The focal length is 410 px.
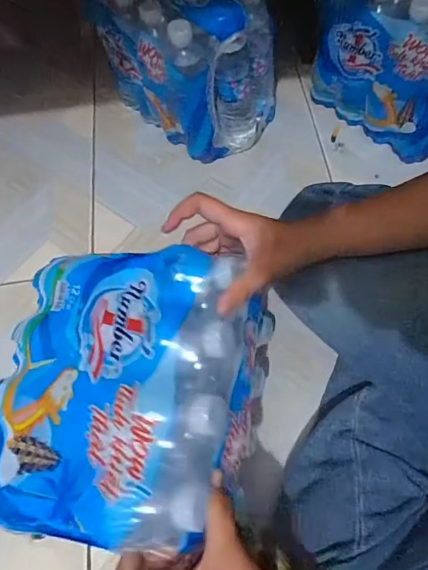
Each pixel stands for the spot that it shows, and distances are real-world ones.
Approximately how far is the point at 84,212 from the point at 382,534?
1.972ft

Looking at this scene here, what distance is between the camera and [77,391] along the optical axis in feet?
1.155

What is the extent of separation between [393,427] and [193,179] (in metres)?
0.487

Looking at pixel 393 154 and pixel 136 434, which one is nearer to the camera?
pixel 136 434

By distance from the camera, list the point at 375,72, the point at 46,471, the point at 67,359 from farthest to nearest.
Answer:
the point at 375,72 → the point at 67,359 → the point at 46,471

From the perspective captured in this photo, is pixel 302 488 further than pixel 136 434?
Yes

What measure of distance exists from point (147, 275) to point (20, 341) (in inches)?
5.67

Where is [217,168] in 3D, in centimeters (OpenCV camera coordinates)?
(1.0, -20.0, 69.7)

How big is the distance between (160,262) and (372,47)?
1.595 feet

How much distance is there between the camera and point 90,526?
11.84 inches

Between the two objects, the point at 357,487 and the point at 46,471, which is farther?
the point at 357,487

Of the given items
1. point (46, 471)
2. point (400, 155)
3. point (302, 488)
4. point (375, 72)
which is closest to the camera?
point (46, 471)

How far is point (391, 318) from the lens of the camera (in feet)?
1.278

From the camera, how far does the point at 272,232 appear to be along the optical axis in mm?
373

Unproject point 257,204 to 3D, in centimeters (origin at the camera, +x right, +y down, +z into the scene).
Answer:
(7.7, -13.9, 69.4)

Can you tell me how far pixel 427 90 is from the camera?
551 mm

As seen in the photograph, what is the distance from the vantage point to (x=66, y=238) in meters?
0.674

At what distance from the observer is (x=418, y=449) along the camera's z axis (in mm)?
401

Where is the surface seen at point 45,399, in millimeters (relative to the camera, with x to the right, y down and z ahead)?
(-140, 96, 362)

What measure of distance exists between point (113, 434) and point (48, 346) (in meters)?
0.121

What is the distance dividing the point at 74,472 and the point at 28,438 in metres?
0.058

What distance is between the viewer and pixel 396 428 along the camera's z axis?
1.375ft

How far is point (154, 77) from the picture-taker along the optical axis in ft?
2.033
